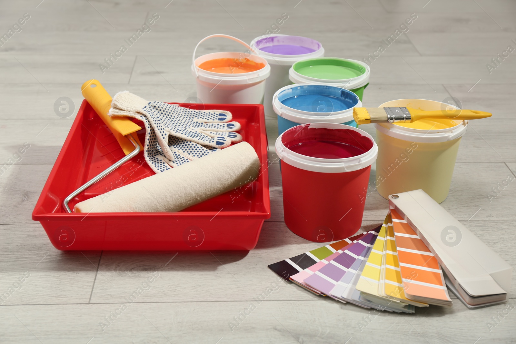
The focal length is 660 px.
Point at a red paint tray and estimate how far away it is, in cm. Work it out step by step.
Location: (149, 228)
Edge pixels: (40, 195), (267, 197)
Span in the image = √((267 − 40)² + (197 − 195)²) = 227 px
Actual span ≈ 28.5 cm
Depth = focal length × actual span / span in the image = 660 × 28.5 / 227 = 82.9 cm
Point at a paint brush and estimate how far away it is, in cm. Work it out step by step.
Location: (411, 114)
Edge pixels: (353, 114), (490, 114)
Span in the image = 490 − 353 = 137 px
Actual span ≈ 18.4 cm
Depth = focal length × actual span / span in the image = 660 × 18.4 / 137 = 88.6 cm
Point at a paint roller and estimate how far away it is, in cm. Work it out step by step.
Location: (173, 179)
Edge pixels: (66, 198), (258, 170)
Span in the image = √((258 − 66)² + (198 − 170)²) = 194 px
Actual span ≈ 25.1 cm
Depth = focal length × actual span / span in the image = 660 × 25.1 / 194 = 85.4 cm
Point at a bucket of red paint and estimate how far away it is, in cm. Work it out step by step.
Location: (325, 178)
Edge pixels: (322, 241), (328, 122)
Span in the image = √((328 − 322)² + (241 − 122)²) = 119 px
Actual span ≈ 15.3 cm
Depth = focal length × actual span / span in the image = 660 × 15.3 / 119 = 84.9 cm
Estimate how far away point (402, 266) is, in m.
0.78
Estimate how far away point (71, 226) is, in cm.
79.1
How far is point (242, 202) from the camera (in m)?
0.89
